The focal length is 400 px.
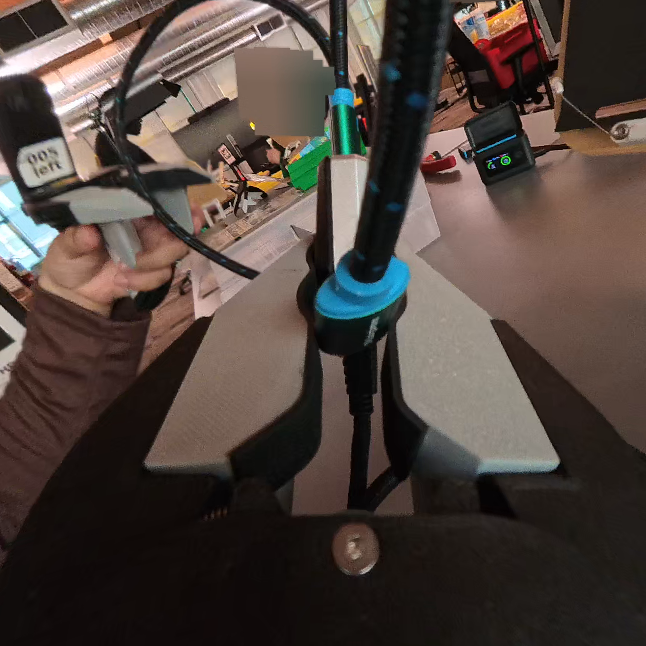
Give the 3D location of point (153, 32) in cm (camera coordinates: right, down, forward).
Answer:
(-7.6, -13.5, 17.2)

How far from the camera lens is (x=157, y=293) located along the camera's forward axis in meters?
0.358

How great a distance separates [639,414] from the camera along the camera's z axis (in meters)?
0.207

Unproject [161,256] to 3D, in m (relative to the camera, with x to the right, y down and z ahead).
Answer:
(-0.130, -0.060, 0.333)

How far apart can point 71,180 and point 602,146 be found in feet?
1.470

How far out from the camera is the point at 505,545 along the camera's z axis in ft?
0.172

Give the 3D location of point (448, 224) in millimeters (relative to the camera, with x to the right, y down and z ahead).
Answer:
(178, -142, 518)

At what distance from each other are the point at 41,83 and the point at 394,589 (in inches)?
15.81

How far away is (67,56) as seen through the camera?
4793 mm

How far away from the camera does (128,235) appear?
0.295 m

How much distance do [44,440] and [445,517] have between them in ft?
1.444

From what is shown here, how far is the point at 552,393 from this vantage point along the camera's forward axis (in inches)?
2.93

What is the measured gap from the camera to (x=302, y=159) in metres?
1.250

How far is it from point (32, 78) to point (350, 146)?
0.317 m

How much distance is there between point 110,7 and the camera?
3.659 m

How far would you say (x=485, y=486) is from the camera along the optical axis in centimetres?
6.4
